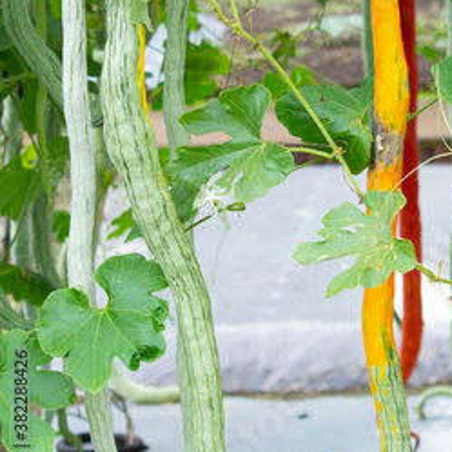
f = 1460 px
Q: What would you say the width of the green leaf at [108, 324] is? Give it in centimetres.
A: Roughly 14 cm.
